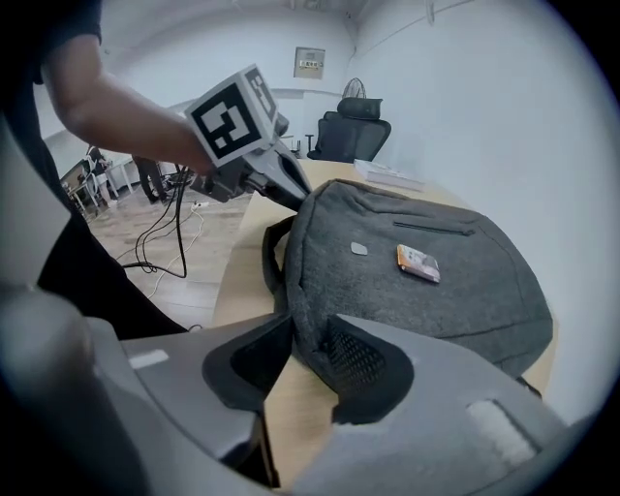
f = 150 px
### Of the two, point <350, 249> and point <194, 237>, which is closest to the camera?
Point <350, 249>

### Of the two, point <377, 112> and point <309, 370>, which is closest to the camera?
Point <309, 370>

### Of the two, point <301, 367> and point <298, 153>, which is closest to the camera?
Point <301, 367>

### what depth is point <357, 264> at
159mm

### What distance is there between point <357, 264> and point <194, 237>?
1643mm

### need distance point <309, 370> to point <298, 153>
2775mm

